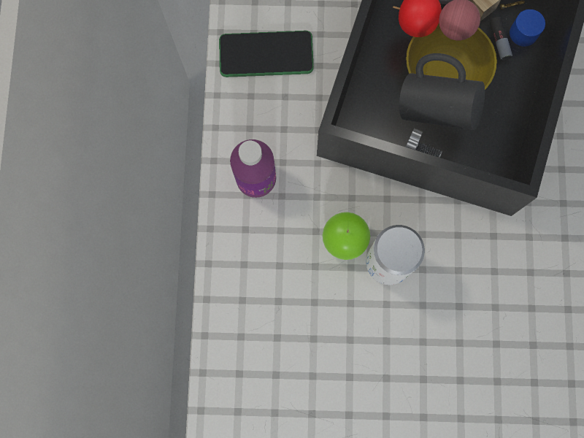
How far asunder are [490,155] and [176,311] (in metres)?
1.11

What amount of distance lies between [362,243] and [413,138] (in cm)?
17.1

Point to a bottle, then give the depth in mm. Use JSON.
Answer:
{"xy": [253, 168], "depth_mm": 981}

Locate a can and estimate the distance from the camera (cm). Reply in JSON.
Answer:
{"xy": [395, 255], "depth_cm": 94.9}

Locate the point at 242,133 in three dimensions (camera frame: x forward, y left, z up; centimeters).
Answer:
(111.1, 7.4, 12.9)

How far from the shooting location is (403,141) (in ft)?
3.62

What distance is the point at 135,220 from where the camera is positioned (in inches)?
57.72

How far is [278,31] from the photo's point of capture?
1.14 metres

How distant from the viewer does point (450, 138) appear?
3.619ft

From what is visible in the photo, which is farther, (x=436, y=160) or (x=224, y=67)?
(x=224, y=67)

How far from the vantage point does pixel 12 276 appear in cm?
85.4

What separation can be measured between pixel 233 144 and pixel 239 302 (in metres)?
0.24

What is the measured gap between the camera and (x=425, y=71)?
1.12 m

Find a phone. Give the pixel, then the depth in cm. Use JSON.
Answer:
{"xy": [266, 53], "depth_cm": 112.8}

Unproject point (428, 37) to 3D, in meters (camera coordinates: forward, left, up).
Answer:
(1.112, -0.206, 0.274)

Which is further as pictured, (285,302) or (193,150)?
(193,150)

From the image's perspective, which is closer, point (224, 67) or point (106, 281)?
point (224, 67)

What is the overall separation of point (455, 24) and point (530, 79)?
7.11 inches

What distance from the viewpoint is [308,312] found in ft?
3.47

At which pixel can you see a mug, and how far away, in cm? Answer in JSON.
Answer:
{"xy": [442, 96], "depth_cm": 99.6}

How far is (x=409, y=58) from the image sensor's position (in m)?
1.09
